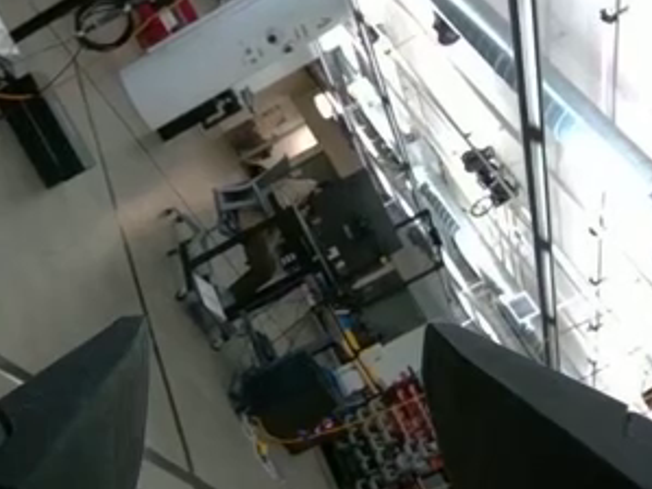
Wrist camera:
Calculate the distance from the surface at [616, 160] to the surface at [319, 391].
Going straight from the surface at [616, 160] to the surface at [319, 391] covers 1.97 m.

How big is the depth gap between the surface at [291, 134] and the surface at [616, 160]?
Along the depth axis, the surface at [291, 134] lies beyond the surface at [616, 160] by 1.09 m.

Which object lies further away from the lens, the surface at [319, 391] or the surface at [496, 352]?
In terms of distance to the camera, between the surface at [319, 391] and the surface at [496, 352] the larger belongs to the surface at [319, 391].

I need to know: is the surface at [454, 291] nearer the camera than the surface at [400, 317] is?
Nope.

Give me the depth of the surface at [288, 1].
The range from the camera to the surface at [288, 1] is 4.52 m.

What is the true 3D distance from the surface at [454, 291] to the surface at [400, 317]?
The surface at [454, 291] and the surface at [400, 317] sit about 0.79 m from each other.

